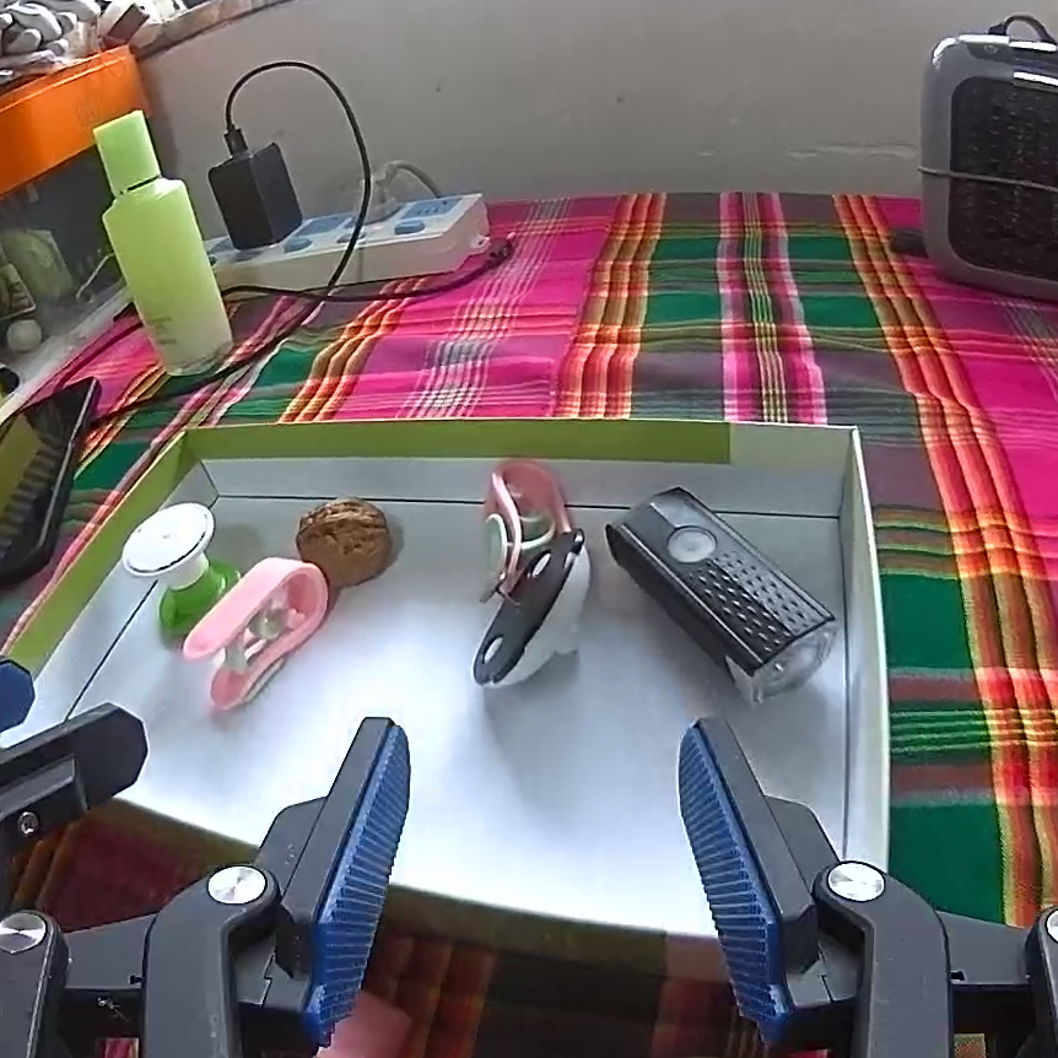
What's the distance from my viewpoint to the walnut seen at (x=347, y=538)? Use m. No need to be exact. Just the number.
0.23

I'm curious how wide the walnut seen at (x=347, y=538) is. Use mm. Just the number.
28

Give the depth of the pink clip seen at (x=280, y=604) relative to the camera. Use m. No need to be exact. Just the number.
0.22

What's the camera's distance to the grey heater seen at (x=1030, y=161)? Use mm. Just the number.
264

